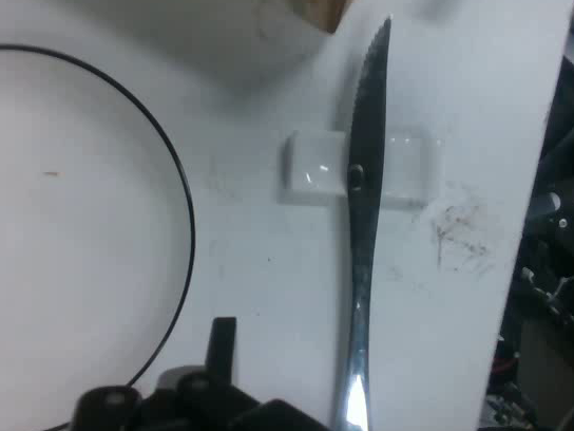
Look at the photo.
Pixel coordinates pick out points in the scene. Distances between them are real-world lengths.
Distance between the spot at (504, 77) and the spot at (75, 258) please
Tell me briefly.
Around 22.8 centimeters.
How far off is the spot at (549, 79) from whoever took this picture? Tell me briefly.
Looks like 32.2 centimeters.
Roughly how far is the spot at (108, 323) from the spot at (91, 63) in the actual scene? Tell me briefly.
Looks like 12.8 centimeters.
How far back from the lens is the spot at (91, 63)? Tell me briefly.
About 31.4 centimeters from the camera.
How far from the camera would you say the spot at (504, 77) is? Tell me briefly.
Looks like 32.1 centimeters.
